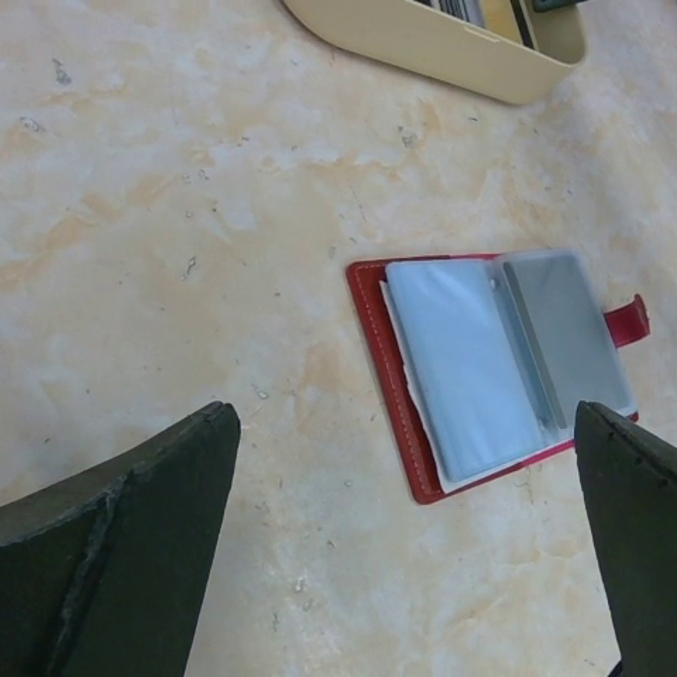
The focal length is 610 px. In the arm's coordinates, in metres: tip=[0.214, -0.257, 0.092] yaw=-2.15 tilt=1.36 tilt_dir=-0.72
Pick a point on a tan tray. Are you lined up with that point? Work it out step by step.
Tan tray: at (395, 31)
Going straight down, the gripper lands at: (275, 481)
Offset right in the picture ≈ 0.026 m
Offset up in the picture ≈ 0.209 m
Picture right, in the arm's axes = (cos(yaw), sin(yaw)) = (cos(-2.15), sin(-2.15)) = (-0.547, -0.837)
Picture up, in the arm's axes = (-sin(yaw), cos(yaw)) = (0.837, -0.547)
Move = offset right * picture right + offset up * picture up = 0.026 * (-0.547, -0.837) + 0.209 * (0.837, -0.547) = (0.161, -0.136) m
Target = tip + move = (0.214, -0.257) + (0.161, -0.136) = (0.375, -0.393) m
Length of the move = sqrt(0.161^2 + (-0.136)^2) = 0.211 m
Lined up (within 0.02 m)? 0.211 >= 0.02, so no
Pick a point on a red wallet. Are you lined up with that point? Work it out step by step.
Red wallet: at (628, 320)
Going straight down, the gripper lands at: (275, 481)
Offset right in the picture ≈ 0.189 m
Offset up in the picture ≈ 0.108 m
Picture right, in the arm's axes = (cos(yaw), sin(yaw)) = (cos(-2.15), sin(-2.15)) = (-0.547, -0.837)
Picture up, in the arm's axes = (-sin(yaw), cos(yaw)) = (0.837, -0.547)
Move = offset right * picture right + offset up * picture up = 0.189 * (-0.547, -0.837) + 0.108 * (0.837, -0.547) = (-0.013, -0.217) m
Target = tip + move = (0.214, -0.257) + (-0.013, -0.217) = (0.201, -0.474) m
Length of the move = sqrt((-0.013)^2 + (-0.217)^2) = 0.217 m
Lined up (within 0.02 m)? 0.217 >= 0.02, so no
